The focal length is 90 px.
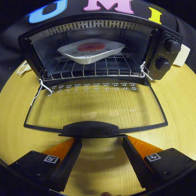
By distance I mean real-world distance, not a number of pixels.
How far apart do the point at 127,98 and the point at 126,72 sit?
69mm

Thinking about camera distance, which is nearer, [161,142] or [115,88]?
[161,142]

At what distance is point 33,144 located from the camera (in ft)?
0.448

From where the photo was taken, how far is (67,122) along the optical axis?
171 mm

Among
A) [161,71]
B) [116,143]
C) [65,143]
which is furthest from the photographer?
[161,71]

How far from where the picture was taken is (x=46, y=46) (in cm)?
17.6

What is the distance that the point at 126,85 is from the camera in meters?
0.226

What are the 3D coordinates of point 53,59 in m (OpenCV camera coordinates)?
(-0.142, -0.139, 0.232)

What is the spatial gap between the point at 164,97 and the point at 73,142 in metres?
0.253

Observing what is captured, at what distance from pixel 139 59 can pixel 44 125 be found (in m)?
0.289

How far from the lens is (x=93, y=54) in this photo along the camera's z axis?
0.184 meters

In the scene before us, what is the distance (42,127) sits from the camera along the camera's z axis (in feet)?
0.530

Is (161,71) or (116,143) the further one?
(161,71)

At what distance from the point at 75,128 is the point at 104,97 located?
102mm

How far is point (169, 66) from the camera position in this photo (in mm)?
148

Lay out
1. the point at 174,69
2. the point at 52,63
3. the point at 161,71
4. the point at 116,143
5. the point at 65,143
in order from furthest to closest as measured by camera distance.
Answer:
the point at 174,69, the point at 52,63, the point at 161,71, the point at 116,143, the point at 65,143

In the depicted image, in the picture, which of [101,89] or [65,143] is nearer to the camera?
[65,143]

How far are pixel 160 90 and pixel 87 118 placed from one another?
8.71 inches

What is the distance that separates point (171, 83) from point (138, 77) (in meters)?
0.168

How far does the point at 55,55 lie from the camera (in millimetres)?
244

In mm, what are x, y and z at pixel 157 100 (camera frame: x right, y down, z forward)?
(154, 4, 196)

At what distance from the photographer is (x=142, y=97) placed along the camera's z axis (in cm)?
20.2

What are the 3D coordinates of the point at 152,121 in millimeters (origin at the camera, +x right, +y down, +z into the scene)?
(121, 57, 164)
